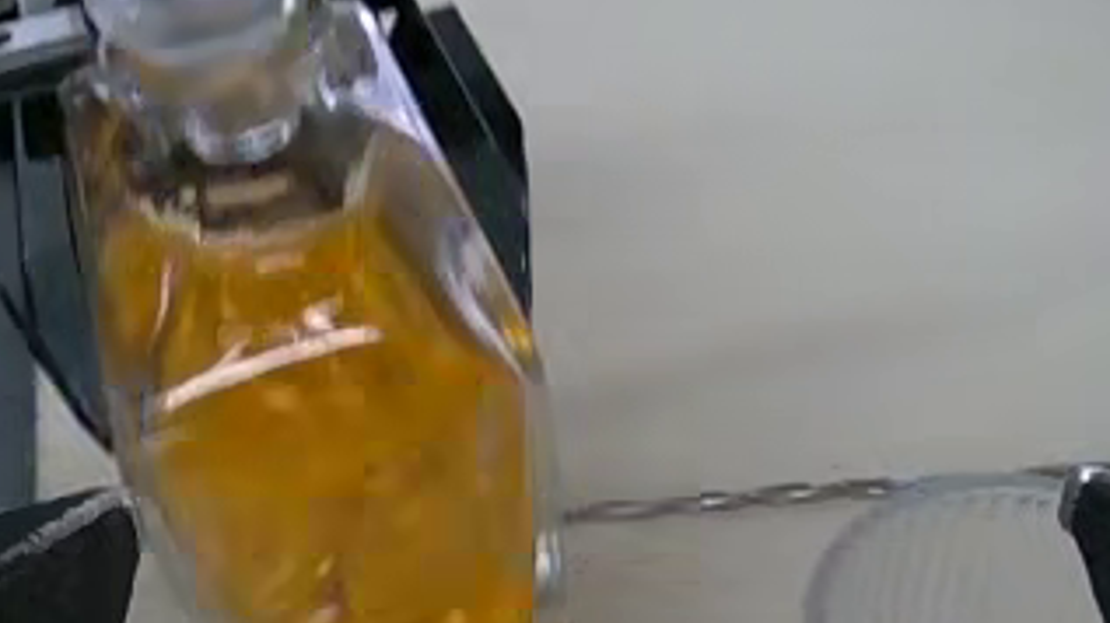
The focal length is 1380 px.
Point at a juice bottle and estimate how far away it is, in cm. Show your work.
Pixel: (323, 390)
Opposite edges: (114, 412), (498, 271)
Size in pixels = sqrt((498 - 114)^2 + (412 - 271)^2) = 409 px
Physical size ≈ 5.1 cm
Distance from the camera = focal length * physical size / size in pixels = 1380 * 5.1 / 409 = 17.2 cm
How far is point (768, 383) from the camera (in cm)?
37.4
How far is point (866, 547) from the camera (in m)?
0.223
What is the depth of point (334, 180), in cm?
16.5
